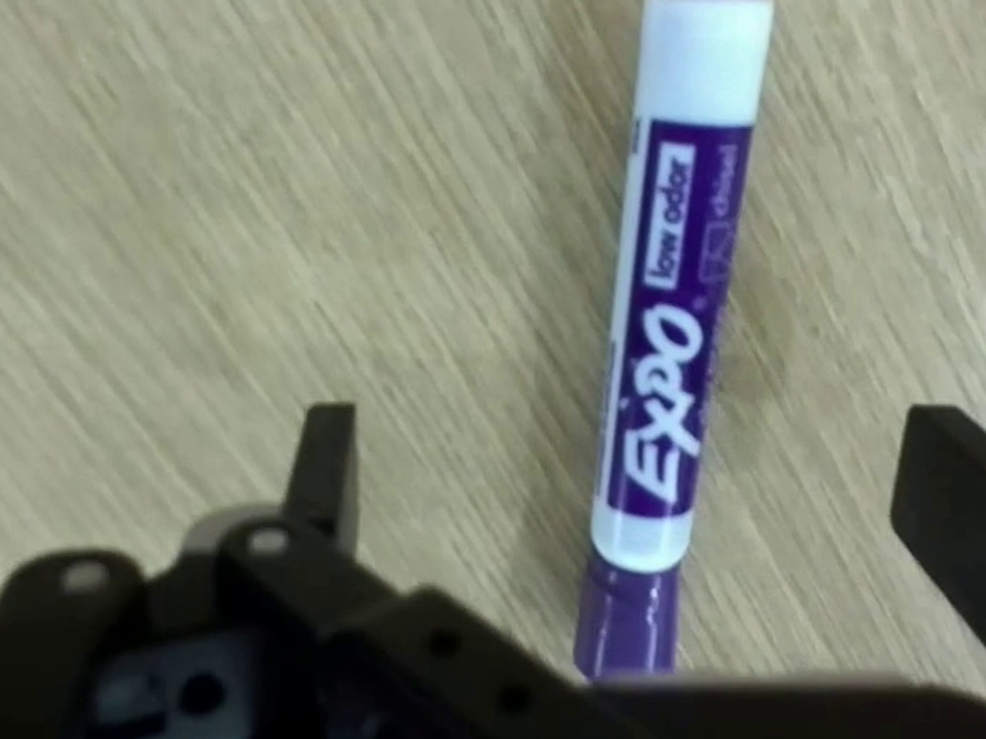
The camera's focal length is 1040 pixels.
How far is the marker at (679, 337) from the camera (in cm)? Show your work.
Physical size ≈ 1.7 cm
Edges: (609, 330), (717, 342)
Size in the image = √((717 − 609)² + (342 − 330)²) = 109 px
Depth = focal length × physical size ÷ size in the image = 1040 × 1.7 ÷ 109 = 16.2 cm
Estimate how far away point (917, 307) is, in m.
0.186
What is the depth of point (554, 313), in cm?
18.6
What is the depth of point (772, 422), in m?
0.194
